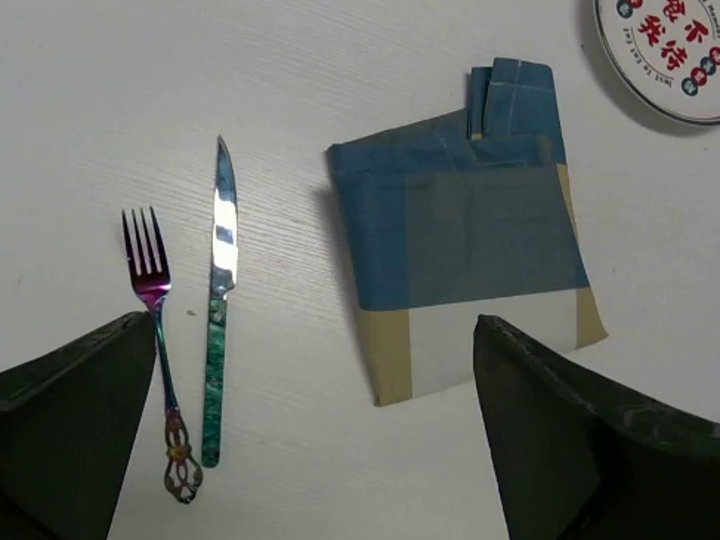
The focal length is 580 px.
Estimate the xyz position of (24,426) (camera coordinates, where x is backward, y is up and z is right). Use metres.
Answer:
(-0.086, -0.024, -0.051)

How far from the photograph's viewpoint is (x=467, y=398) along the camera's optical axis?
0.46m

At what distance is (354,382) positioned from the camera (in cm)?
43.4

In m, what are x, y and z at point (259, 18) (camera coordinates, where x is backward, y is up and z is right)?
(-0.441, 0.194, -0.078)

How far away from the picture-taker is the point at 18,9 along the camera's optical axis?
39.3 cm

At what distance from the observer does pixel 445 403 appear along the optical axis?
0.45 meters

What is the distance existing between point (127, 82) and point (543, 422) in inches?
15.81

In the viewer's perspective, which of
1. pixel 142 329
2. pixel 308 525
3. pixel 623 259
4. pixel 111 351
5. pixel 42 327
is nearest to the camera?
pixel 111 351

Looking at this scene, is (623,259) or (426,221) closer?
(426,221)

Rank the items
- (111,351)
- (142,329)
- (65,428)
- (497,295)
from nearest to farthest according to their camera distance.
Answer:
(65,428), (111,351), (142,329), (497,295)

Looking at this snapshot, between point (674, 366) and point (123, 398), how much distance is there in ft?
1.66

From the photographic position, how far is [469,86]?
1.594ft

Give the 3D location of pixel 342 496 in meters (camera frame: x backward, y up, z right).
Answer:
(-0.424, -0.165, -0.013)

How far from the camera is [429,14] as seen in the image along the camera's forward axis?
483mm

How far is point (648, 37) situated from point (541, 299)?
285mm

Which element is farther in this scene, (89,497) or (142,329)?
(142,329)

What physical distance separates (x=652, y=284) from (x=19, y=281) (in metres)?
0.50

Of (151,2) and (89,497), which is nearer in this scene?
(89,497)

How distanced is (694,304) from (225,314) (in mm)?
409

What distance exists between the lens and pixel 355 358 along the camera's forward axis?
1.431 feet

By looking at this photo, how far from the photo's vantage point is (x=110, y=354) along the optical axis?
0.12m

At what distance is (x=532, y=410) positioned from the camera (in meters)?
0.11

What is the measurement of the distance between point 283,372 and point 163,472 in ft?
0.35
